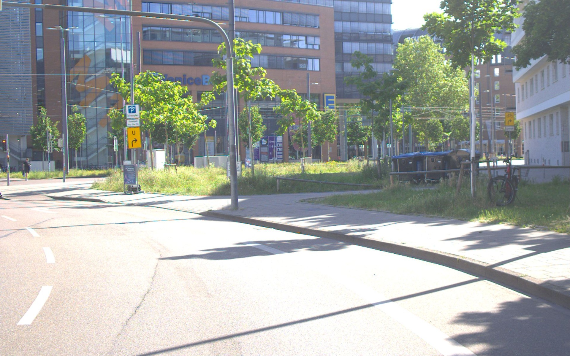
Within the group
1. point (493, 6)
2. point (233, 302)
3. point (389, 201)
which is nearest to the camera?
point (233, 302)

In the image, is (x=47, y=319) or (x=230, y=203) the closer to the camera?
(x=47, y=319)

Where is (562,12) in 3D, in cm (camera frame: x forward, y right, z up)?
(3242, 889, 512)

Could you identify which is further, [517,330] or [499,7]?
[499,7]

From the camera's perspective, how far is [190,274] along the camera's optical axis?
44.0 ft

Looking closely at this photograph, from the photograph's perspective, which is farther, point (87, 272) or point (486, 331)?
point (87, 272)

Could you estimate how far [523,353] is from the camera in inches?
314

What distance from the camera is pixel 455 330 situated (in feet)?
29.3

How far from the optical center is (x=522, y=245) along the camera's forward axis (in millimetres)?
14734

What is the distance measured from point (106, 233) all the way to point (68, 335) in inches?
508

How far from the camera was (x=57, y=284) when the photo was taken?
40.9 ft

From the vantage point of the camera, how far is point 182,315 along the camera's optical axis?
32.3 feet

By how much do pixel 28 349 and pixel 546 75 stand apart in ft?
225

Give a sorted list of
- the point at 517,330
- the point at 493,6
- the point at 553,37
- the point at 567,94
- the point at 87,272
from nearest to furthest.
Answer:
the point at 517,330 → the point at 87,272 → the point at 493,6 → the point at 553,37 → the point at 567,94

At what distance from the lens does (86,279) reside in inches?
512

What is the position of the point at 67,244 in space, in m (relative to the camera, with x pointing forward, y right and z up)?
(18.43, -3.90, -1.27)

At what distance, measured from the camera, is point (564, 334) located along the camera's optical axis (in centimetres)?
875

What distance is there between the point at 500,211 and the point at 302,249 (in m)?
5.81

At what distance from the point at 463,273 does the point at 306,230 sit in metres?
8.23

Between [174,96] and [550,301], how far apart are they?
154 feet

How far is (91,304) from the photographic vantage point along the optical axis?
10.7m

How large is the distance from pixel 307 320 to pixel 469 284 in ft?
10.1

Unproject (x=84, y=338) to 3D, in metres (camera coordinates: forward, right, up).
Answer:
(8.64, -1.68, -1.39)
